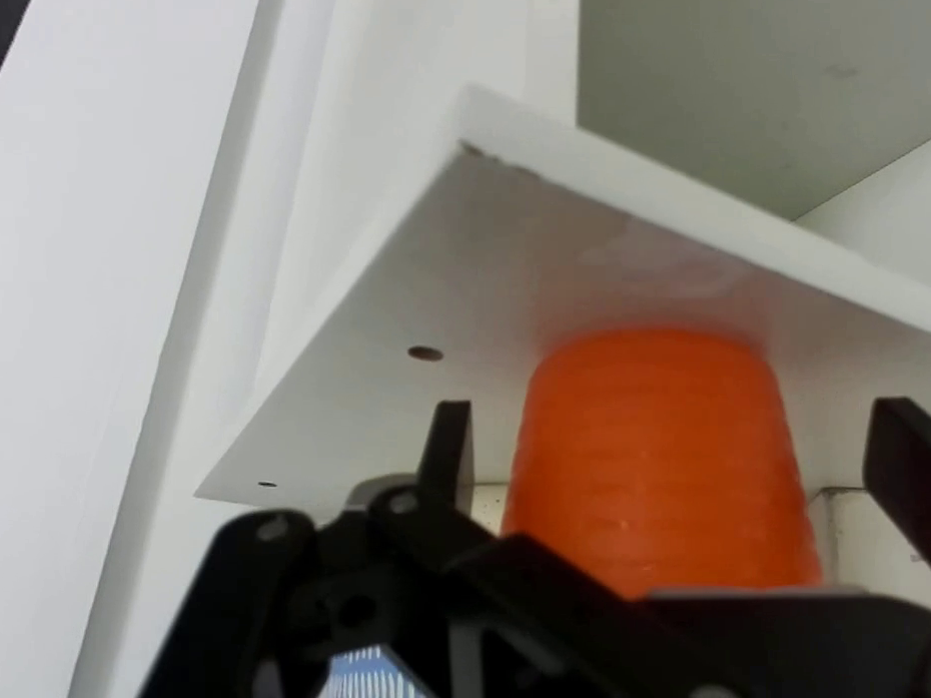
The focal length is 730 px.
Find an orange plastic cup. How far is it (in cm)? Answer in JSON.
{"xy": [656, 458], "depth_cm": 14.0}
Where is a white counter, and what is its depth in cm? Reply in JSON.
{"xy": [485, 286], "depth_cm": 14.1}
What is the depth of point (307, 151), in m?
0.435
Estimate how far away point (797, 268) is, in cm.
13.4
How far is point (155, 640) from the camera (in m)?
0.338
